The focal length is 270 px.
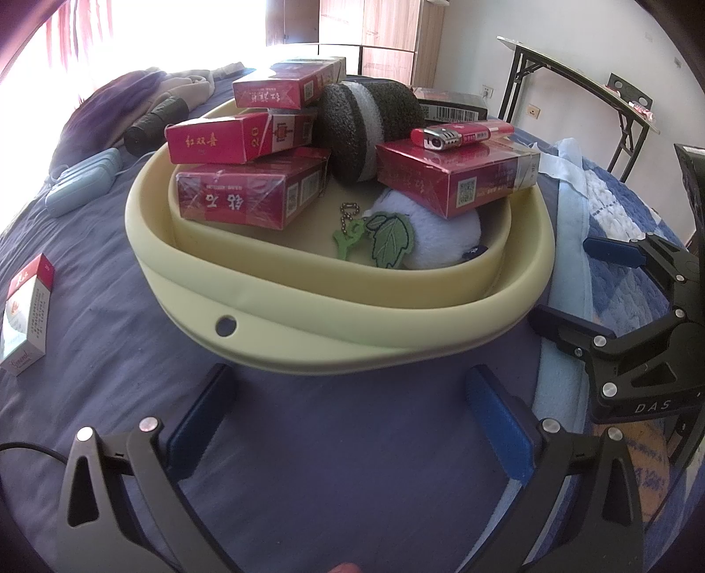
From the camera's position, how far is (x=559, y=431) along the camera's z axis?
5.5cm

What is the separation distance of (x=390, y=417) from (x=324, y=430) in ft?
0.090

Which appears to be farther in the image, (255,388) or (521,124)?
(521,124)

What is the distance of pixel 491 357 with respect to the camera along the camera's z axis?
4.69 inches

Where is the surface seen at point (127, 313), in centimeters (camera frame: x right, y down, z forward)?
(-12.7, 1.5, 11.3)

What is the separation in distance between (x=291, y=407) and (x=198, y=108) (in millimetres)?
381

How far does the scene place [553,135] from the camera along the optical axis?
118.5cm

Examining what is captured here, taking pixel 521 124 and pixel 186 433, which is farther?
pixel 521 124

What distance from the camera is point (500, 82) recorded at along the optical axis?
1.159 meters

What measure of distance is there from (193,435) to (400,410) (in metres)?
0.082

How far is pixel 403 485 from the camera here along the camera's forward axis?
0.086 metres

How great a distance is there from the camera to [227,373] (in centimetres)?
9.5

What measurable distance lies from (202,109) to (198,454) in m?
0.381

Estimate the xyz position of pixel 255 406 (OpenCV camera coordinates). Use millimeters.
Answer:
(-40, 50, 101)

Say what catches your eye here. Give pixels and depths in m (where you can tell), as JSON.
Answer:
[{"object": "pale yellow basin", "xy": [309, 304]}, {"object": "red cigarette pack", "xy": [454, 176]}, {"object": "red lighter", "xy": [463, 135]}, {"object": "dark sponge-like roll", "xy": [366, 124]}, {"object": "bed", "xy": [353, 441], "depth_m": 0.096}, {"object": "folding table", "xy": [586, 84]}]

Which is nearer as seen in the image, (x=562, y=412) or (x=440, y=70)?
(x=562, y=412)

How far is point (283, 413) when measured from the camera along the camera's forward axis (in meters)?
0.100

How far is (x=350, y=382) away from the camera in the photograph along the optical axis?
110mm
